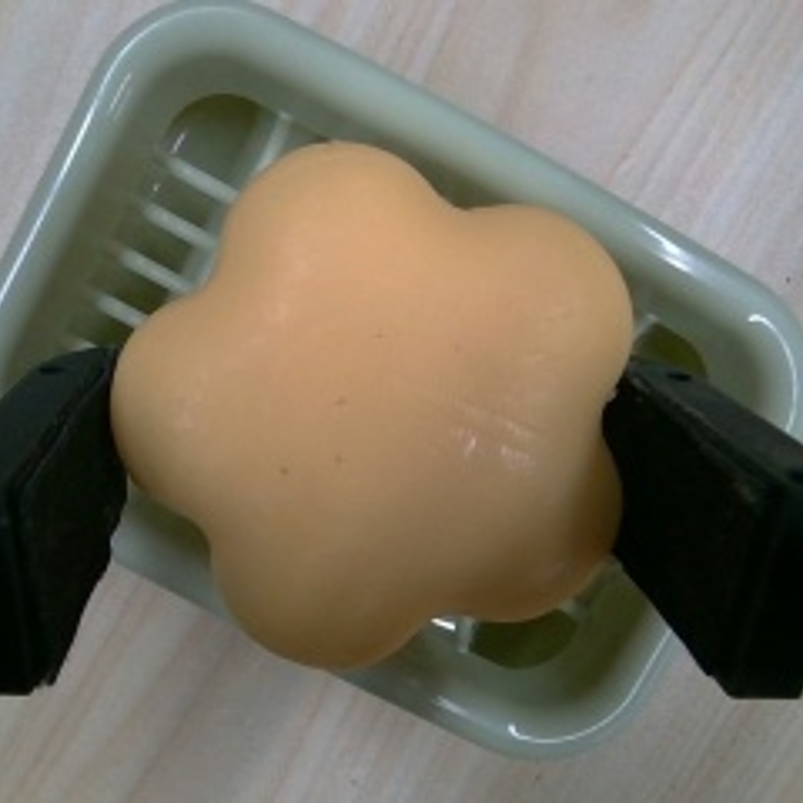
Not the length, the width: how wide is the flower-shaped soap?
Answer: 6.0 centimetres
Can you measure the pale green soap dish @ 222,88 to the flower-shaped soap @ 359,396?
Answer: 6.9 centimetres
